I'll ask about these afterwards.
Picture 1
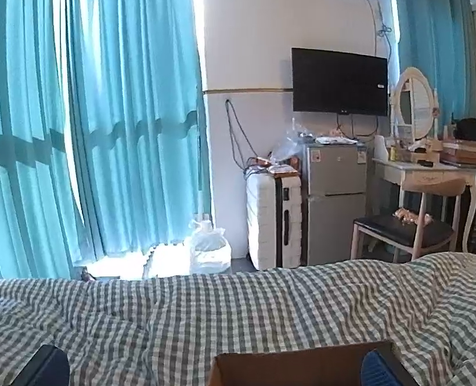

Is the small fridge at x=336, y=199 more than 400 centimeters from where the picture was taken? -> nope
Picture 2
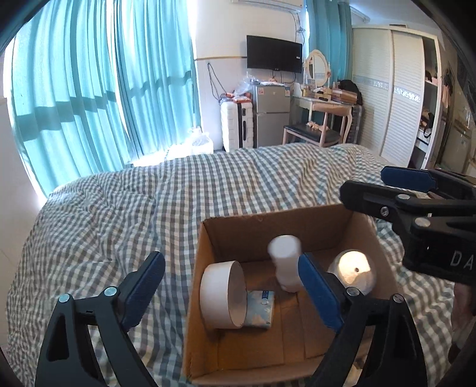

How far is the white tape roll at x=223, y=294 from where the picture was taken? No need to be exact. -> 16 centimeters
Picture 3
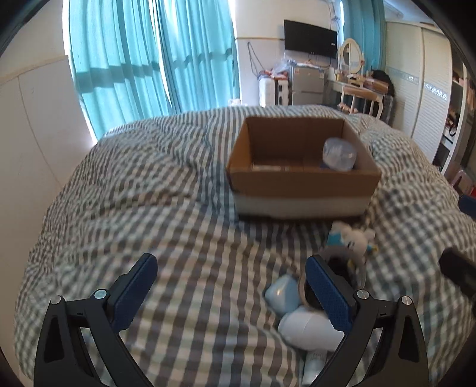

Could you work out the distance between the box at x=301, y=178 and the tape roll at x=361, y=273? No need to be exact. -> 14 centimeters
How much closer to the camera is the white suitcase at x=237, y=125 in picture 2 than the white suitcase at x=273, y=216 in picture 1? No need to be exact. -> 35 centimeters
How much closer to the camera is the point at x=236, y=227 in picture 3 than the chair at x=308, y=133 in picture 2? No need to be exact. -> 117 centimeters
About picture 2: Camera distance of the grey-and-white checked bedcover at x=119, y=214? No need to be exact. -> 38 centimeters
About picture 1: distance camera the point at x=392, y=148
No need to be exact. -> 228 centimeters
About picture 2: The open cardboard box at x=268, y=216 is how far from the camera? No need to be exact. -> 22 centimeters
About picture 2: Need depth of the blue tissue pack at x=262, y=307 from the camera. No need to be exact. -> 21 centimeters
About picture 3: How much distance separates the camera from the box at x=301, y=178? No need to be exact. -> 22 centimeters
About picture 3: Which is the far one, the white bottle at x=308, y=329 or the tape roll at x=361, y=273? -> the tape roll
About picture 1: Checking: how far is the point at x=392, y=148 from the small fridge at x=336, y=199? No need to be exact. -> 59 centimeters
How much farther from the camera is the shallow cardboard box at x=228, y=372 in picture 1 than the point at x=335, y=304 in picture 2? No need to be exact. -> 32 centimeters
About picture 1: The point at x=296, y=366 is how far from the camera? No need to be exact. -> 38 centimeters
